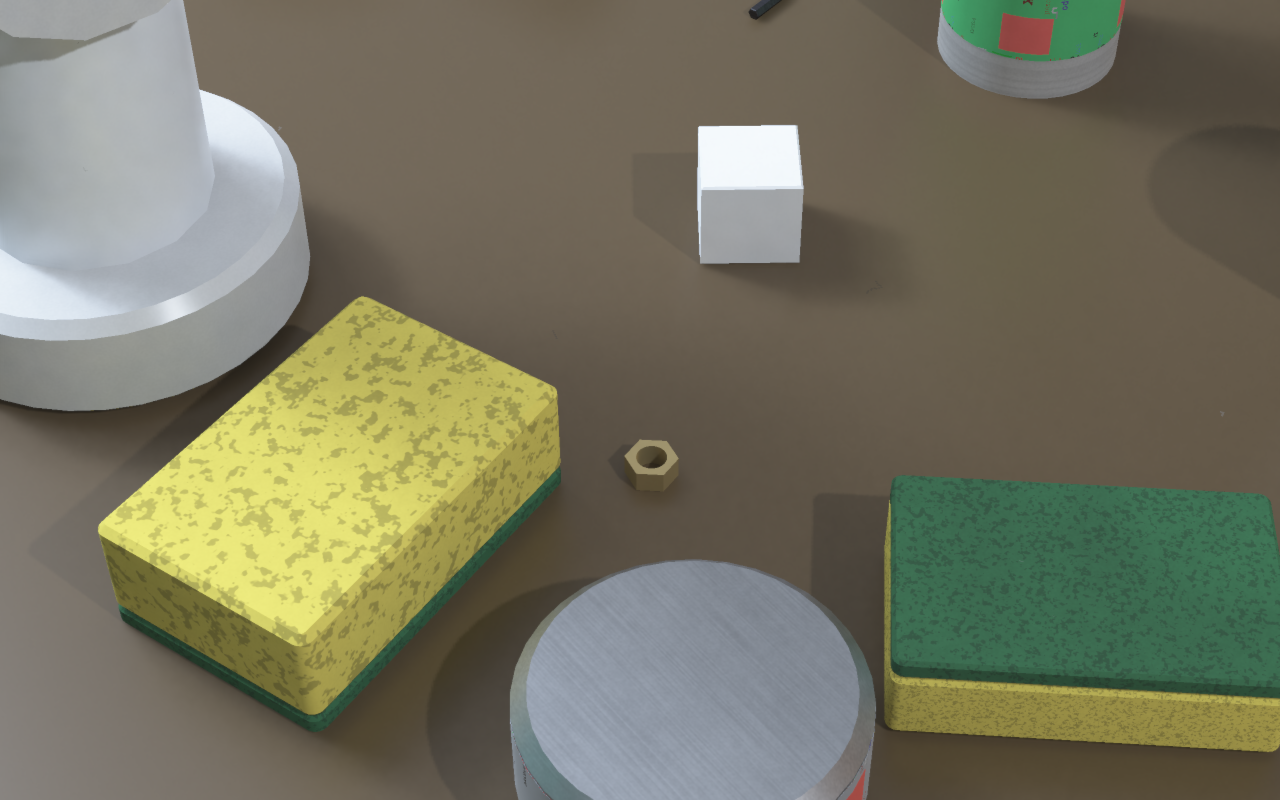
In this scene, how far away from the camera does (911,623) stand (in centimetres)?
53.6

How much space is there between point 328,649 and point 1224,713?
8.45 inches

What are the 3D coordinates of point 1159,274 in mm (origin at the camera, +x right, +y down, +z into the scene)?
(156, -38, 666)

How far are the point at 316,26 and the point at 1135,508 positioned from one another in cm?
34.4

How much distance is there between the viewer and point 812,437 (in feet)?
2.032

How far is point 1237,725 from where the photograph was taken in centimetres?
53.4

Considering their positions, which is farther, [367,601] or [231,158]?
[231,158]

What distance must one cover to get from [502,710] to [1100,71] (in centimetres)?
31.7

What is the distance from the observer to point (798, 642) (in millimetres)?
523

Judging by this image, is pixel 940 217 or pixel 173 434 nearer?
pixel 173 434

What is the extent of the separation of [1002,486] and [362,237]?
0.223 m

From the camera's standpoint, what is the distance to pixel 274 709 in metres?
0.552

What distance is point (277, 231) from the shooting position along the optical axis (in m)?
0.633

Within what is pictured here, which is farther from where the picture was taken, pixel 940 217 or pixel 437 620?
pixel 940 217

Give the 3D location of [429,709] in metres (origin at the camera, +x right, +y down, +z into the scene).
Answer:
(-0.052, 0.077, 0.553)

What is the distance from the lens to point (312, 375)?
23.06 inches

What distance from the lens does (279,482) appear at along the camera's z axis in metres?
0.559
